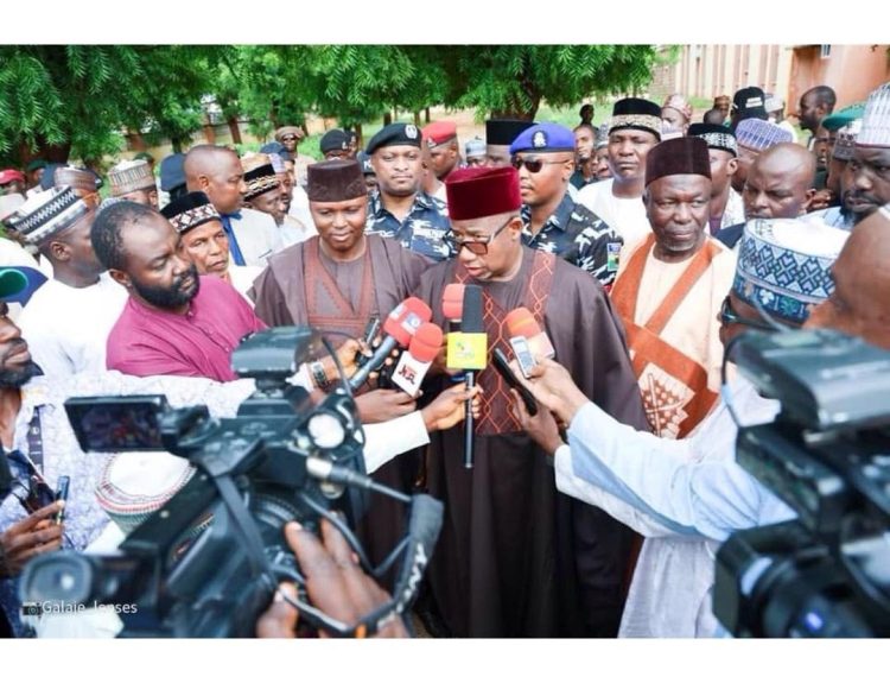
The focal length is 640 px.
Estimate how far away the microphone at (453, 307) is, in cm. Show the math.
Edge pixels: (454, 283), (450, 331)
Real size across the view ≈ 17.1 cm
Size in the image = √((454 − 450)² + (331 − 283)²) = 48 px
Depth = focal length × real size / size in the image = 640 × 17.1 / 48 = 228.0 cm
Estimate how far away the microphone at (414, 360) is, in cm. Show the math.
Edge pixels: (435, 324), (402, 390)
Real size across the view ≈ 23.8 cm
Size in the image = √((435 − 402)² + (390 − 324)²) = 74 px
Depth = focal length × real size / size in the image = 640 × 23.8 / 74 = 205.8 cm
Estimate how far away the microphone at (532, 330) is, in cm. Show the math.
Edge pixels: (517, 308), (550, 359)
Real size across the view ≈ 19.2 cm
Size in the image = √((550 − 517)² + (359 − 308)²) = 61 px
Depth = focal length × real size / size in the image = 640 × 19.2 / 61 = 201.4 cm
